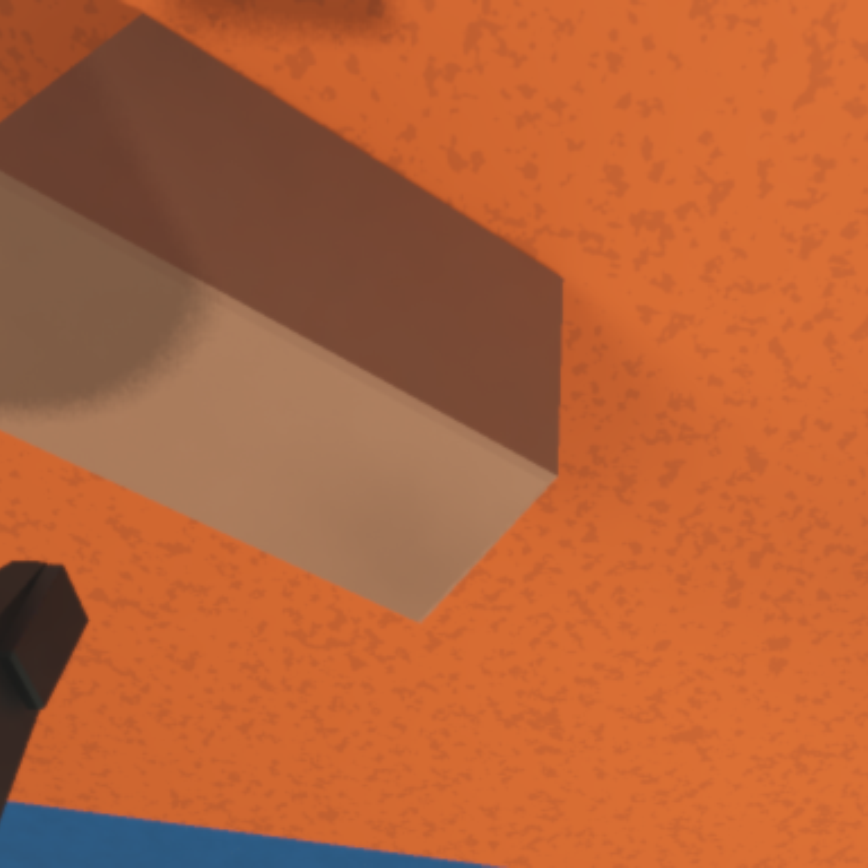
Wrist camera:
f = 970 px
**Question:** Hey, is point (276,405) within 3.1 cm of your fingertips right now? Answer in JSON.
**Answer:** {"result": false}

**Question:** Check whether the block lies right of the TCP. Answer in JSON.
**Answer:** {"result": false}

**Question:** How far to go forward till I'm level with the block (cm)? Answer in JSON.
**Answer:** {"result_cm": 5.2}

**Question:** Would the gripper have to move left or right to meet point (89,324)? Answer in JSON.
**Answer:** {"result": "left"}

